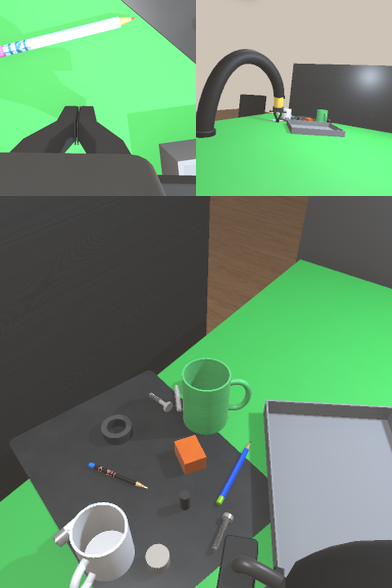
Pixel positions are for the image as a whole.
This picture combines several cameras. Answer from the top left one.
To bring the tool in line with the pencil, nudge it left.
The gripper's remaining advance to be level with the pencil is 1.1 centimeters.
In the camera picture, the vertical way to aim at the pencil is up.
